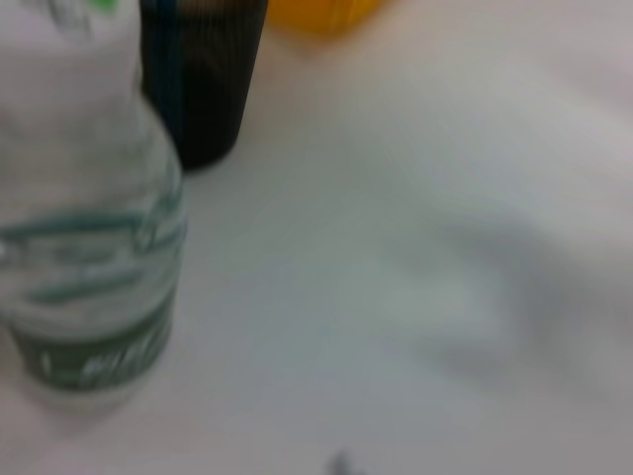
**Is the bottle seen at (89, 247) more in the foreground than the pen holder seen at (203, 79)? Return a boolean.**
true

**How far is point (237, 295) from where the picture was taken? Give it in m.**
0.280 meters

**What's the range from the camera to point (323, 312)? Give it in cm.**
28.6 centimeters

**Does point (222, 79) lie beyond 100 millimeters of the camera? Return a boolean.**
true

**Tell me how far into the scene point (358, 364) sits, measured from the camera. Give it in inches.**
10.9 inches

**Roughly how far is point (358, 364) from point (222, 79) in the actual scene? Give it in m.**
0.140 meters

